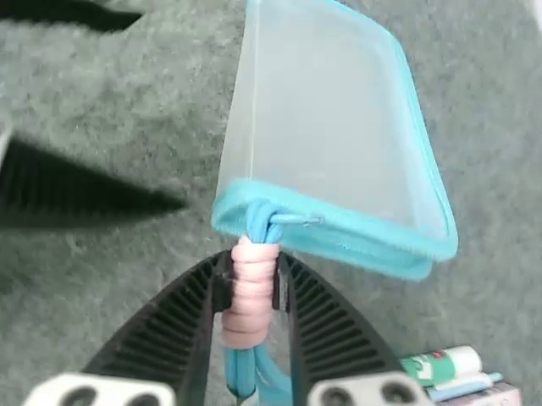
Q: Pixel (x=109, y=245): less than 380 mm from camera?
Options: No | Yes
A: Yes
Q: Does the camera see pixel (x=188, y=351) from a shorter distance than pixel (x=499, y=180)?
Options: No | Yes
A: Yes
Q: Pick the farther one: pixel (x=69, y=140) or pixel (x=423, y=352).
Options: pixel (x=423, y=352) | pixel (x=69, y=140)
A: pixel (x=423, y=352)
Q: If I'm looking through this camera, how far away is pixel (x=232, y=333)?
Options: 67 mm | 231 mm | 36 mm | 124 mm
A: 124 mm
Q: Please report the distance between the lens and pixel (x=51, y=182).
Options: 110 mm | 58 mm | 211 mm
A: 110 mm
